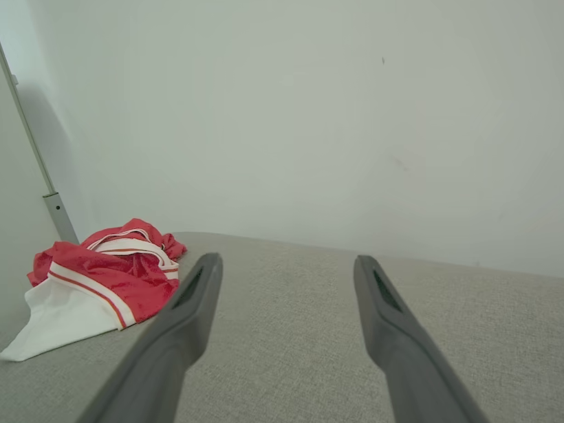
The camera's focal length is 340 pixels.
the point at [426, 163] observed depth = 54.7 cm.
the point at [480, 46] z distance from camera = 46.5 cm.
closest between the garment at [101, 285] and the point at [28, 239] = The garment at [101, 285].
